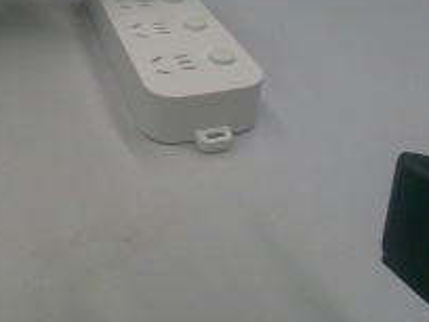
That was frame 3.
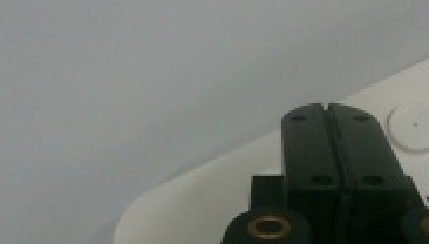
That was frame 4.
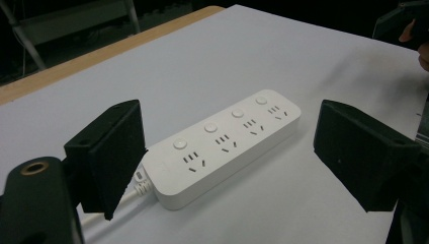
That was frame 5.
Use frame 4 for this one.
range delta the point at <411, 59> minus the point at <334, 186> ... 9.6cm.
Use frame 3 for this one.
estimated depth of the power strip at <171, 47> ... 26.0cm.
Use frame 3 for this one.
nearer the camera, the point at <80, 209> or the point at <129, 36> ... The point at <80, 209>.
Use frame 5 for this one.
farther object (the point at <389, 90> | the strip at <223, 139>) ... The point at <389, 90>.
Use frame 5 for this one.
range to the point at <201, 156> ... 23.8cm.
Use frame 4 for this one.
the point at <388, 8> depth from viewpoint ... 18.8cm.
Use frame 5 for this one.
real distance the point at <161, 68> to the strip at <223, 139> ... 23.7cm.
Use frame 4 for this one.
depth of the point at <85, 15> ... 20.5cm.
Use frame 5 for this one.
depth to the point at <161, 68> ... 42.3cm.
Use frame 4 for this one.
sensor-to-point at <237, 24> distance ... 19.4cm.
